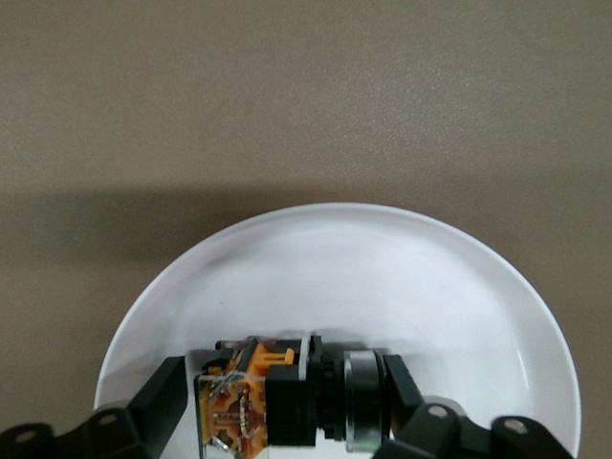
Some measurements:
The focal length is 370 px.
How far does the pale plate near <382, 277> lie from the point of view of this shot? 14.5 cm
is the camera less than 20 cm away from the point at <390, 260> yes
How far away from the viewer does the point at <224, 437> sit? 12.8 cm
From where this photo was taken, how far away is the point at <591, 428>? 16.5 cm
Please report the distance between the lens and the orange switch near <277, 402>. 12.4 cm
Distance of the point at <539, 214> from the lens? 14.7 cm
Q: distance between the orange switch near <277, 402> and the pale plate near <382, 277>? 5.9 cm
